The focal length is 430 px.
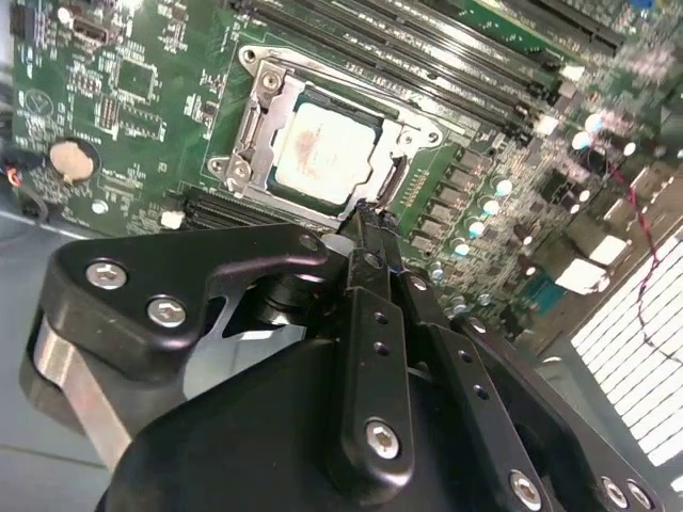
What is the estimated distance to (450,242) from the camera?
242 millimetres

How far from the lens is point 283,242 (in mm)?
105

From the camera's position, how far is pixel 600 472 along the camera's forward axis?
79mm

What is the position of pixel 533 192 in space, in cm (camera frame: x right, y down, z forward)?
(10.4, -3.3, 22.7)

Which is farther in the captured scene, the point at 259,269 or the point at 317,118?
the point at 317,118

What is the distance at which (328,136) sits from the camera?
0.653 ft

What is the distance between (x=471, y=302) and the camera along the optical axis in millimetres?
268

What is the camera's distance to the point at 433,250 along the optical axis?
245 mm

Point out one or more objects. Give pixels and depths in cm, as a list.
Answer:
- cpu (320, 153): 20.4 cm

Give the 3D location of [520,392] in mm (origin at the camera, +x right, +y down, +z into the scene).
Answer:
(42, 32, 99)

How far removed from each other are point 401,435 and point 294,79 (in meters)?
0.165

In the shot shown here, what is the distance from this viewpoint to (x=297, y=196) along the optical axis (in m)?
0.221

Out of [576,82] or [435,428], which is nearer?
[435,428]

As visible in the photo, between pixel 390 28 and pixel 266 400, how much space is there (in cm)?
16.9

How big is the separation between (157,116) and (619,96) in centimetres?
22.1

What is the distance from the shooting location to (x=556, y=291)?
24.9cm

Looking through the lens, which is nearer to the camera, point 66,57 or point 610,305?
point 66,57
